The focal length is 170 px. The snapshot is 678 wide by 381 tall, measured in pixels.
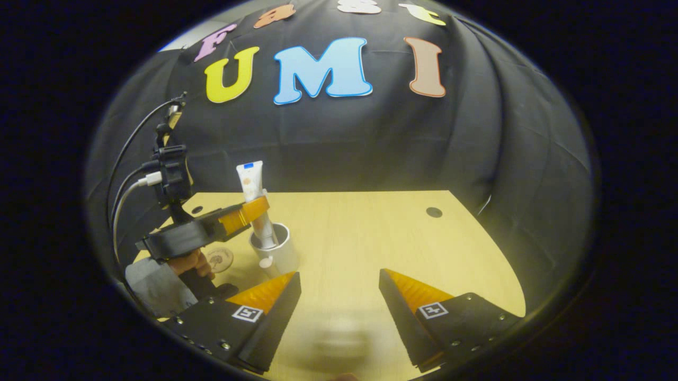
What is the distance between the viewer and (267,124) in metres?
0.55

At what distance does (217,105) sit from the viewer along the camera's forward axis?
1.651 ft

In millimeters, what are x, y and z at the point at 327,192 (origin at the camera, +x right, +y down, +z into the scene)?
(-46, -11, 605)

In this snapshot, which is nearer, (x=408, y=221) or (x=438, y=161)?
(x=408, y=221)

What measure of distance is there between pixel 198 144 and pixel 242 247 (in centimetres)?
67.9

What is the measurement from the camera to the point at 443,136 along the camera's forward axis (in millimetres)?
474

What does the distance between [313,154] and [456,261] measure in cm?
56.3

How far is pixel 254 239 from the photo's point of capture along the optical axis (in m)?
0.28

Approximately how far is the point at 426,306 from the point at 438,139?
22.88 inches

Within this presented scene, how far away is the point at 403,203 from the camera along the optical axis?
51.1cm

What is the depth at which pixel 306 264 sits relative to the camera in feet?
1.05

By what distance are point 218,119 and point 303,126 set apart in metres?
0.43

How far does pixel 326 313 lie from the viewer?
8.55 inches

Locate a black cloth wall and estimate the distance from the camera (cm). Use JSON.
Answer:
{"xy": [371, 143], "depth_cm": 53.0}

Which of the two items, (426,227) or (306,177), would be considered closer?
(426,227)

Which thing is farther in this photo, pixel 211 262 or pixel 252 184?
pixel 211 262

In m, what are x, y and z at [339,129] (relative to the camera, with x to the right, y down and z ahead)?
(-0.001, -0.243, 0.522)

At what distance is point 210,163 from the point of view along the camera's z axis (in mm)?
643
